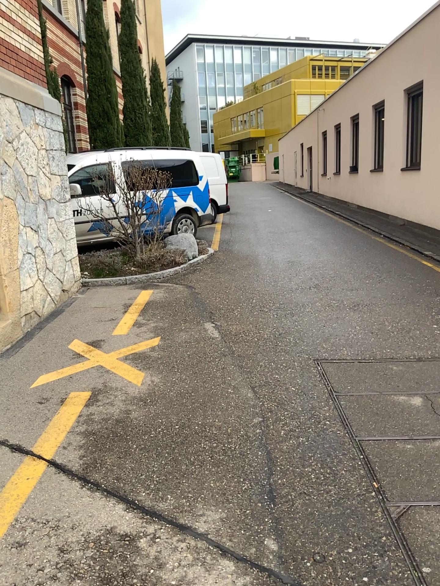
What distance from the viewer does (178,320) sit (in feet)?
16.3

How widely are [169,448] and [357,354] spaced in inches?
75.5

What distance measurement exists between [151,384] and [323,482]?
1532 mm

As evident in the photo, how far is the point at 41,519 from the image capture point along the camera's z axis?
7.09ft

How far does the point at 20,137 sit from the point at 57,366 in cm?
243

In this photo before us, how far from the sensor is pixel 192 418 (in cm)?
302

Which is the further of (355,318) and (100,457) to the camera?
(355,318)

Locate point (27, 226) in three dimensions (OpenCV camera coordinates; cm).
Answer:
(-192, -60, 489)

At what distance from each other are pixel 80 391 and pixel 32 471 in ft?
3.22

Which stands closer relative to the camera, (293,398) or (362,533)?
(362,533)

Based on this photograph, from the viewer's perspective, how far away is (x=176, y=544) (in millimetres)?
2008

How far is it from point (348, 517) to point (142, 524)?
2.97 feet

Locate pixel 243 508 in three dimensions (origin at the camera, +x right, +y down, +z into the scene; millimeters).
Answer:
(109, 1012, 2221)

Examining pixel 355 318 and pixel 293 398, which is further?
pixel 355 318

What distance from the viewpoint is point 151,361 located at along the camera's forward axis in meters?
3.92

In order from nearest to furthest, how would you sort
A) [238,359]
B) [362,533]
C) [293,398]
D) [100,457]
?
[362,533] < [100,457] < [293,398] < [238,359]

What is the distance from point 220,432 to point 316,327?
206cm

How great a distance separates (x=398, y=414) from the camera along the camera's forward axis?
9.89ft

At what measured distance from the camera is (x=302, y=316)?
499cm

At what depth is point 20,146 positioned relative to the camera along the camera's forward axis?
484cm

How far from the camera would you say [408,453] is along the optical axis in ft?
8.56

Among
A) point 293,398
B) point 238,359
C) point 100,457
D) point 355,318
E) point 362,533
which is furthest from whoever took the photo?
point 355,318

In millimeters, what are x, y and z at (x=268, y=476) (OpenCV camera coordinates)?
(248, 958, 2457)
